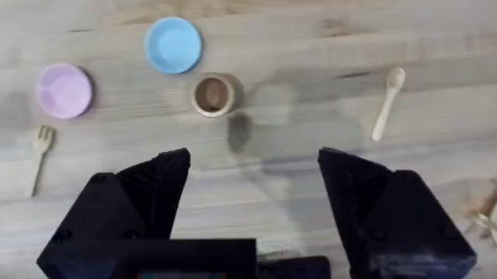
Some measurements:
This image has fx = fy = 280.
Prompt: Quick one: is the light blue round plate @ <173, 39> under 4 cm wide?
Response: No

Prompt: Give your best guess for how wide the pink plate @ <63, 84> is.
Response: roughly 8.1 cm

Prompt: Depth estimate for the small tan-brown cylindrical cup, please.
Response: About 39.4 cm.

